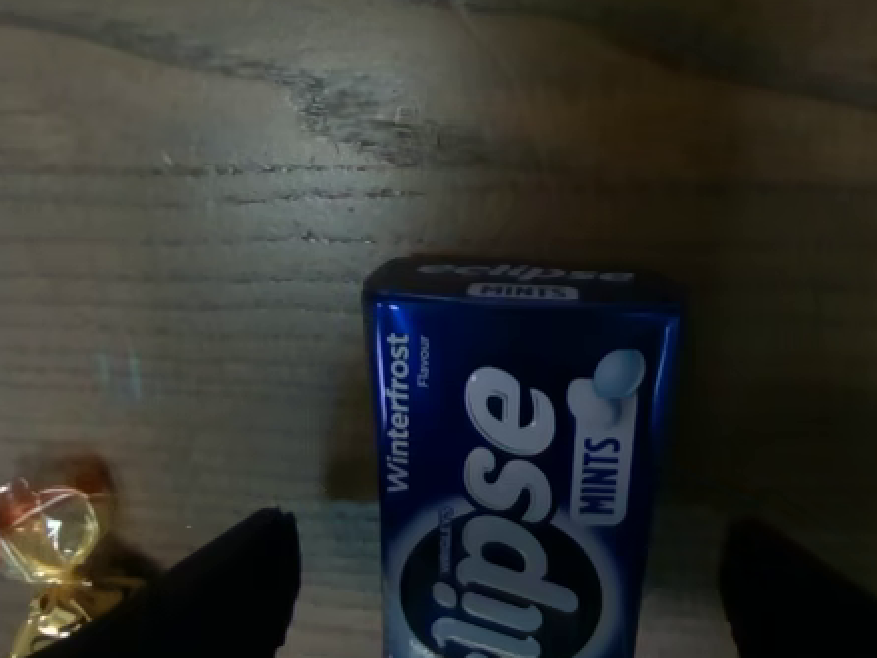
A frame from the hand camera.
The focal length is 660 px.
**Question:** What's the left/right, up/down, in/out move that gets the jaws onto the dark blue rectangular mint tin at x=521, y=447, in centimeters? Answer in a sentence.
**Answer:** The arm brings its fingertips to the dark blue rectangular mint tin by translating the gripper 0.0 cm right, 2.5 cm up and 1.4 cm back.

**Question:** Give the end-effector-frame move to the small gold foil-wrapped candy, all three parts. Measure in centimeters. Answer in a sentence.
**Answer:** To bring the fingertips to the small gold foil-wrapped candy, the gripper must move 7.5 cm left, 0.6 cm down and 0.1 cm back.

